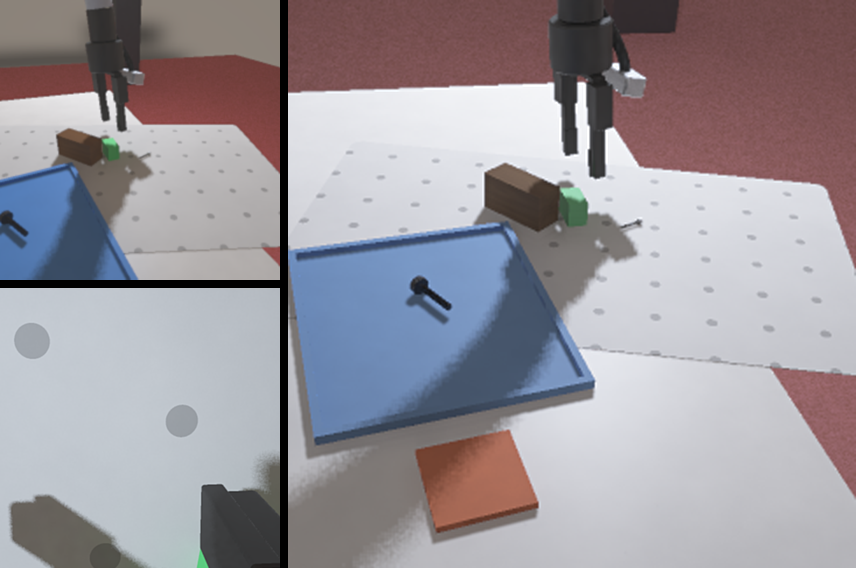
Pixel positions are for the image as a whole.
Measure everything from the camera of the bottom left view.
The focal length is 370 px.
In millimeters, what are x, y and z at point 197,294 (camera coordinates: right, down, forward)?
(19, -45, 127)

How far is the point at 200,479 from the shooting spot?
13.9cm

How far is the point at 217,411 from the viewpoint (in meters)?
0.136

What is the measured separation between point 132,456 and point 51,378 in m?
0.039

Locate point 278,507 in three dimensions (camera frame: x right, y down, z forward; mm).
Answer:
(53, 30, 146)

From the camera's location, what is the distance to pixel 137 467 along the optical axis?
0.441ft

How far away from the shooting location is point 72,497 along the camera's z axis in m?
0.133

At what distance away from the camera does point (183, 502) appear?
0.458ft

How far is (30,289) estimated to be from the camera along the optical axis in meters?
0.119

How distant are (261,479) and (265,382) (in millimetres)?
36

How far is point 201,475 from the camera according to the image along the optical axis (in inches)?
5.47

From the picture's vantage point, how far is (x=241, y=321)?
5.17 inches

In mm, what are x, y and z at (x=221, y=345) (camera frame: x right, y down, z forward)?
(28, -29, 132)

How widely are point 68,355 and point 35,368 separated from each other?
1.2cm

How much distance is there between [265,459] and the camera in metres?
0.142
